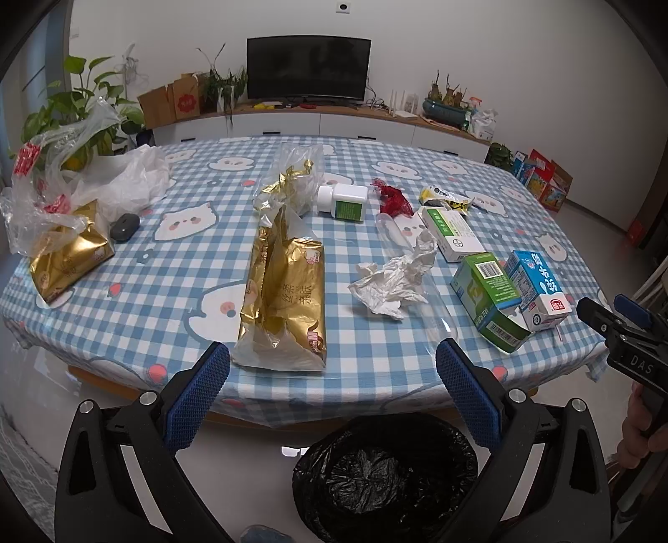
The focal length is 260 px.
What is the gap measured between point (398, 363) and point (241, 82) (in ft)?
5.479

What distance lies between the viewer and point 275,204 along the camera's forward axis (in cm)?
30.2

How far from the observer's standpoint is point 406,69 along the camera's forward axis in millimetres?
1186

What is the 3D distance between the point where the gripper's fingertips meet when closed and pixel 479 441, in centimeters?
8.7

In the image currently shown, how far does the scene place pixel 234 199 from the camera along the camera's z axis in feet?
1.233

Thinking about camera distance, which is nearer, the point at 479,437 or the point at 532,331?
the point at 479,437

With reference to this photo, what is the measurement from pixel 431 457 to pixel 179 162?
0.822 metres

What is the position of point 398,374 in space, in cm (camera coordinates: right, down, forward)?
(6.0, 9.0, 21.5)

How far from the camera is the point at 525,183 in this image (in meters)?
1.633

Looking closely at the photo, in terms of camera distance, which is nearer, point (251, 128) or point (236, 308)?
point (236, 308)

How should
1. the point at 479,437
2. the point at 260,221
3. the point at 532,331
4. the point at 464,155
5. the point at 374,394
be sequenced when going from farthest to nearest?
the point at 464,155 > the point at 260,221 > the point at 532,331 > the point at 374,394 > the point at 479,437

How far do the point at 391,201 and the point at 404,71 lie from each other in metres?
1.479

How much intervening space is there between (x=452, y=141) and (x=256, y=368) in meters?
1.692

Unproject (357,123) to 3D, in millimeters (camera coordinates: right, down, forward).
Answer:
(149, -872, 1304)

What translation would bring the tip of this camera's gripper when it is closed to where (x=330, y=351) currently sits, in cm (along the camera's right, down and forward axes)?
(-0.1, 3.5, 9.6)

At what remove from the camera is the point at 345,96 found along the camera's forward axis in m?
1.295

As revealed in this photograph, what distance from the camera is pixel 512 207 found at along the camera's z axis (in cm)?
46.2

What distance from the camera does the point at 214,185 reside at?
405 mm

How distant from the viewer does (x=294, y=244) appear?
293 mm

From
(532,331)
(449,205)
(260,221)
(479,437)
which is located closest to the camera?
(479,437)

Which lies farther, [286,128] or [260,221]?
[286,128]

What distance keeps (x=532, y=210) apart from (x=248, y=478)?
3.122ft

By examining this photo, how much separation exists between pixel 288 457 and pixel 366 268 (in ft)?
1.745

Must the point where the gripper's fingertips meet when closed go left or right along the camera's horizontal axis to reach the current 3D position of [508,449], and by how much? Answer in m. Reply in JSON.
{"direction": "right", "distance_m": 0.045}

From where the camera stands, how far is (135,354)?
19.5 cm

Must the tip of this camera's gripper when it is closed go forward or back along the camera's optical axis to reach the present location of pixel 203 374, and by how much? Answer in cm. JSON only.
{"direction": "back", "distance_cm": 4.9}

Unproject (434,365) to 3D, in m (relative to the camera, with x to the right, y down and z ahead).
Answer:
(0.098, 0.087, 0.221)
